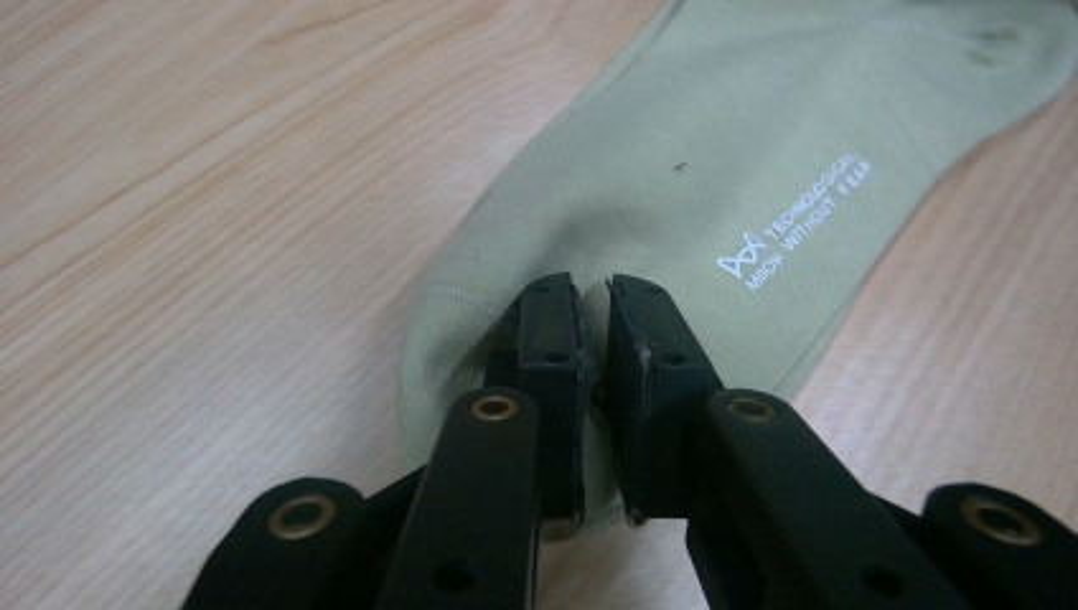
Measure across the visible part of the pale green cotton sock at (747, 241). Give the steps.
True size ≈ 7.9 cm
Endpoints: (582, 97), (838, 321)
Size in pixels = √((838 - 582)² + (321 - 97)²) = 340 px
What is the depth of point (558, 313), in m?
0.088
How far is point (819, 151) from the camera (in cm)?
11.7
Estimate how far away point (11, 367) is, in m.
0.107
